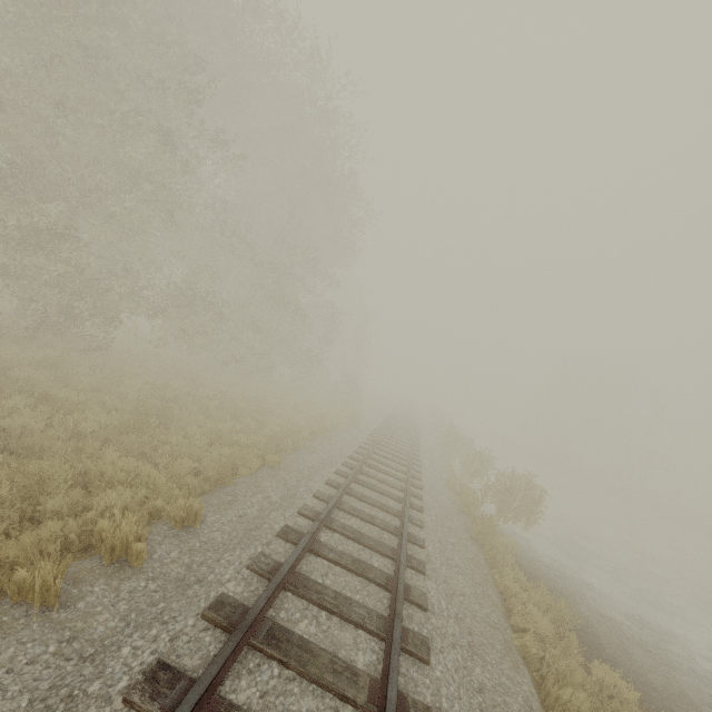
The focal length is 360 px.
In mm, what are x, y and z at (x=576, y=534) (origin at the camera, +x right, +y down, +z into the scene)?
(10264, 8299, 16547)

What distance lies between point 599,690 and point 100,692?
696cm

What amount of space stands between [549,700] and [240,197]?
23543 mm

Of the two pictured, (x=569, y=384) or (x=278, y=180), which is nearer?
(x=278, y=180)

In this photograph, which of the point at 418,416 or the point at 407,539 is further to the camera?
the point at 418,416

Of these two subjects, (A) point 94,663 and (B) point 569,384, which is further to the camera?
(B) point 569,384

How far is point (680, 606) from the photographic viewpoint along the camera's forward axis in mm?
12070

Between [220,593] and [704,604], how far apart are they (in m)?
18.6

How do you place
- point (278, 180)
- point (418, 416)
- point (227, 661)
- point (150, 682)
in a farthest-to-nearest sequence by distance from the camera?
point (418, 416)
point (278, 180)
point (227, 661)
point (150, 682)

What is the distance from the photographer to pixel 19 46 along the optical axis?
9.41 meters

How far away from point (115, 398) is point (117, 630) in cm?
797

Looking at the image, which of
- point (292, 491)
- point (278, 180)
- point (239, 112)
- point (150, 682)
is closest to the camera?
point (150, 682)

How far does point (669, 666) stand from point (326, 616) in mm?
8753

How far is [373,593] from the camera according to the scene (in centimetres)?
512

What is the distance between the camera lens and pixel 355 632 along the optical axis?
168 inches

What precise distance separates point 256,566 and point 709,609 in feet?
58.4

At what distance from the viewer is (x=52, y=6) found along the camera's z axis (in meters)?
8.50

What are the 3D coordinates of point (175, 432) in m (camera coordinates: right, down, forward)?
(-4.67, 1.97, 9.19)

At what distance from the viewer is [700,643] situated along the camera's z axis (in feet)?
31.8

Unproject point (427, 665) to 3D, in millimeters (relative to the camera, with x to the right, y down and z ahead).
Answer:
(842, 3638, 4180)

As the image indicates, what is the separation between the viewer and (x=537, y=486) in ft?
45.5

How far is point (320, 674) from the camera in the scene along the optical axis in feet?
11.4

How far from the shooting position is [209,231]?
16.2m
